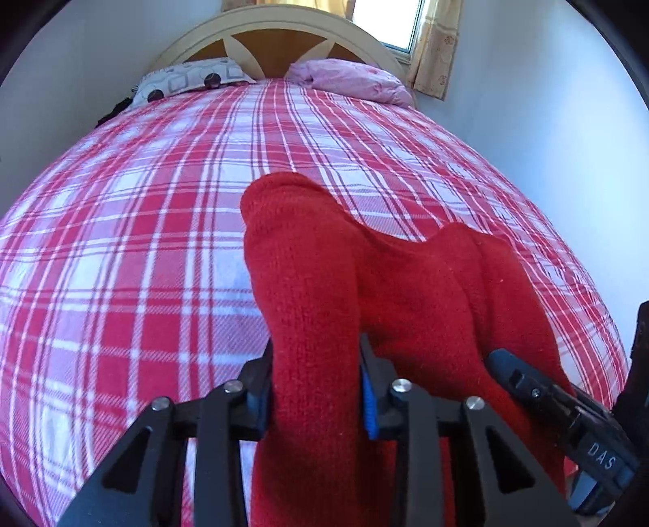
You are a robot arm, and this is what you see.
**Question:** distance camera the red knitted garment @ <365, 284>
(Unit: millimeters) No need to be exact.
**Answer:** 132 millimeters

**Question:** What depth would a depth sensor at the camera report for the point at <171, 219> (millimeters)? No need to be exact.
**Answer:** 224 millimeters

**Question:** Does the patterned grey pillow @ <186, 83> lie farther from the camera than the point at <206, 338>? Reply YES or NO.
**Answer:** YES

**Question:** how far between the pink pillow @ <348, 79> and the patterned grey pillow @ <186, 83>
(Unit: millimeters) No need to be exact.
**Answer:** 731 millimeters

